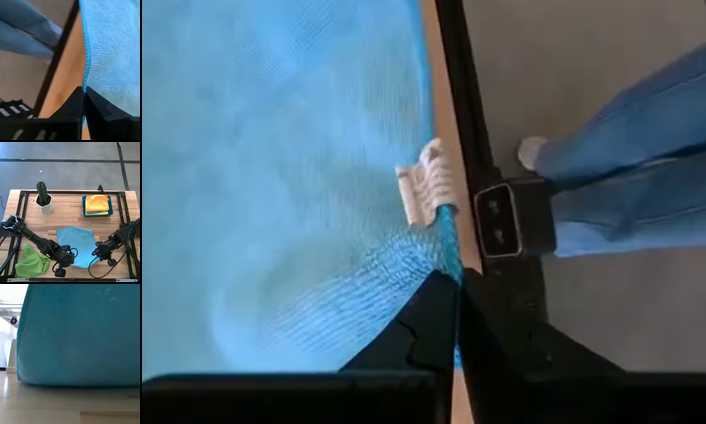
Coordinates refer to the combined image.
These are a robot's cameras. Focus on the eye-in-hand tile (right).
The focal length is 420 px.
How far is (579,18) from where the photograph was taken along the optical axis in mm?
1401

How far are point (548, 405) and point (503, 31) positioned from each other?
140.6cm

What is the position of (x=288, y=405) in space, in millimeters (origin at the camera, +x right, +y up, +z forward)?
(-11, -16, 34)

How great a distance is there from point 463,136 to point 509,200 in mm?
74

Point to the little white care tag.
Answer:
(422,186)

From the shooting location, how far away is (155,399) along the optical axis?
0.03m

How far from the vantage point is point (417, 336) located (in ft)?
0.22

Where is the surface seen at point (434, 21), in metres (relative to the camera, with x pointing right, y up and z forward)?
(0.007, 0.137, 0.300)

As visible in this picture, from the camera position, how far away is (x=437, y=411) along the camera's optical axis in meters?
0.04

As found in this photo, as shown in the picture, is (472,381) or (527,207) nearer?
(472,381)

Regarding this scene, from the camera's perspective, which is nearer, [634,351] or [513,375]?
[513,375]

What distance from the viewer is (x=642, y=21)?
4.834ft

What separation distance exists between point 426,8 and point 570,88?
45.85 inches

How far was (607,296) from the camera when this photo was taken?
1.14 meters

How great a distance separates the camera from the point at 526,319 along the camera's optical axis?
0.07 m

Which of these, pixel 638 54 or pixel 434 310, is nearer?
pixel 434 310

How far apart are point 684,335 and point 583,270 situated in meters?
0.37

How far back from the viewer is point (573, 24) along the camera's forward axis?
138.8cm
